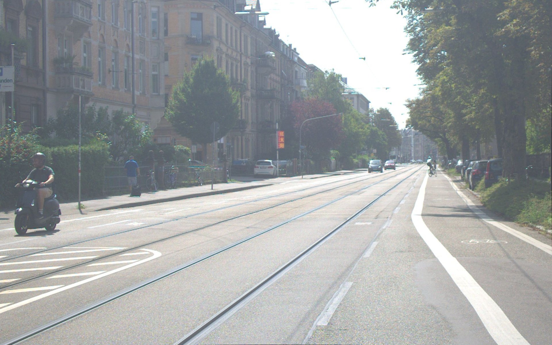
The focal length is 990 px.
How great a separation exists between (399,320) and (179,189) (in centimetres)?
3883

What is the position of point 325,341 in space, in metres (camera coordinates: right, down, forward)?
(0.43, 1.43, 8.19)

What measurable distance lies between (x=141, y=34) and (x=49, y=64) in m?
15.6

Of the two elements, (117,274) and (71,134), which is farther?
(71,134)

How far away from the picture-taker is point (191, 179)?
52626mm

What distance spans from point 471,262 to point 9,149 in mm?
18879

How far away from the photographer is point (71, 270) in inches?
545

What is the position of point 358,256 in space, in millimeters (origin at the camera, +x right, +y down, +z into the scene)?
(1288, 1320, 15006)

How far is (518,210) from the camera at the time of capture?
2470cm

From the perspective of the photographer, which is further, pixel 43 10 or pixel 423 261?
pixel 43 10

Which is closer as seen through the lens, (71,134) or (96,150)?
(96,150)

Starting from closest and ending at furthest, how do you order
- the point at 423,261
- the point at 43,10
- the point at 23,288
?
the point at 23,288, the point at 423,261, the point at 43,10

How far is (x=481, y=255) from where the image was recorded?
15.1m

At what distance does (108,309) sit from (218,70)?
207 feet

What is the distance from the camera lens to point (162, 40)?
67.8m

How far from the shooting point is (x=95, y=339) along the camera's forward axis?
8423 mm

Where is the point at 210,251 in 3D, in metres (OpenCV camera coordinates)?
(-1.07, 1.36, 16.46)

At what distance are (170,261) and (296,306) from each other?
5057mm

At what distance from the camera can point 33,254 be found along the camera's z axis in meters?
16.2

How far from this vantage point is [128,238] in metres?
19.5

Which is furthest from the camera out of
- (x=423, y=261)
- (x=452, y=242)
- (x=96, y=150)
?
(x=96, y=150)

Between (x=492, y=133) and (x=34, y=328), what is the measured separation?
49.0 meters

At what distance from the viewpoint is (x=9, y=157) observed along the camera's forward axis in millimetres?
30135
